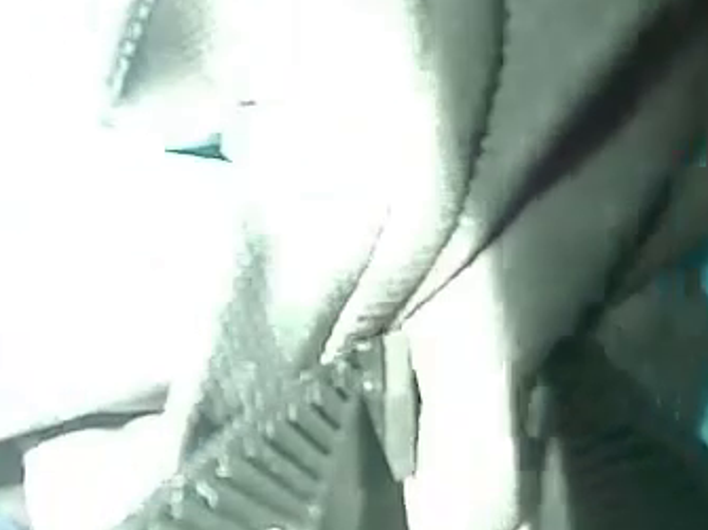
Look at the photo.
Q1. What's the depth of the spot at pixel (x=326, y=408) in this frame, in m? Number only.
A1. 0.116

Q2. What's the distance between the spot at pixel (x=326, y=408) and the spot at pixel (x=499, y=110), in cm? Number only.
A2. 4.1

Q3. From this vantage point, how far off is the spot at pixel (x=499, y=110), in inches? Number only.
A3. 4.2

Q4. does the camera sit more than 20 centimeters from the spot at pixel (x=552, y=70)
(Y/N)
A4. N.

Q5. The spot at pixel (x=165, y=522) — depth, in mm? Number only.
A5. 98

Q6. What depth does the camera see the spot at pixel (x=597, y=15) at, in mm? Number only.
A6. 100

